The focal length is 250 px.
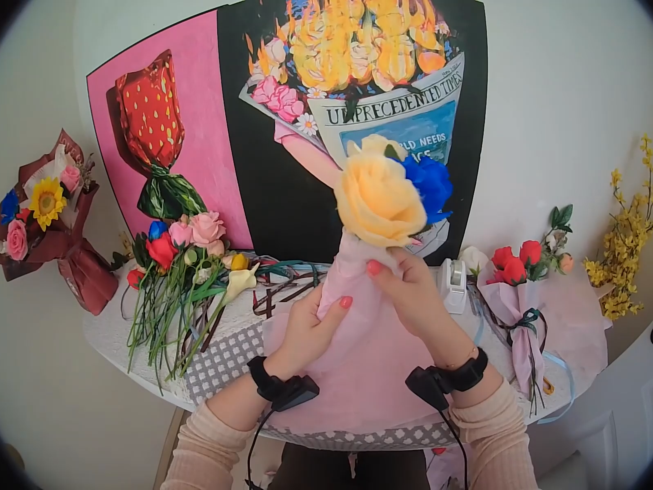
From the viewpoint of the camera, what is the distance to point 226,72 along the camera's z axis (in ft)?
1.136

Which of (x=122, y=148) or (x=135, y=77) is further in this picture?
(x=122, y=148)

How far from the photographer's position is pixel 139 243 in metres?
0.501

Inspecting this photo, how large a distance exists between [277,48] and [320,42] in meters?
0.071

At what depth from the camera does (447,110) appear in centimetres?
33.9

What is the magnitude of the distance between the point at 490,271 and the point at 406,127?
36.9 cm

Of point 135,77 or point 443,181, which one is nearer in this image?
point 443,181

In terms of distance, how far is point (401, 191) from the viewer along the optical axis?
0.156 metres

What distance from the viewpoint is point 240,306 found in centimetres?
48.3

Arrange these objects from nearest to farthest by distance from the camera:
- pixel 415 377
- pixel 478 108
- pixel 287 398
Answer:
1. pixel 415 377
2. pixel 287 398
3. pixel 478 108

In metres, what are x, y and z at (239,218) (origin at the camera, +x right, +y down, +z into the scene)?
(-0.201, -0.059, 0.552)

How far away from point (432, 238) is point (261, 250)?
0.377 meters

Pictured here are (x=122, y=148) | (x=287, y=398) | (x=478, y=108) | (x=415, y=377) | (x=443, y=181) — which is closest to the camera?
(x=443, y=181)

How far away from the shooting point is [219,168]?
0.482 m

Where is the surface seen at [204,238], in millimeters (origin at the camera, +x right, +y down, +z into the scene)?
(-261, -12, 492)

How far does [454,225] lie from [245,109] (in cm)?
46.2

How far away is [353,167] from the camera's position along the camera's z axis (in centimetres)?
16.0

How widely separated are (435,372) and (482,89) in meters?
0.437

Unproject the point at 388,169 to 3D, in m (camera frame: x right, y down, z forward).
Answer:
(0.043, -0.052, 0.163)

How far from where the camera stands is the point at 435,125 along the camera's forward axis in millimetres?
358

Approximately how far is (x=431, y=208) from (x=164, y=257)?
1.726 feet

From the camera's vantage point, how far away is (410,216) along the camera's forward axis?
0.157 m
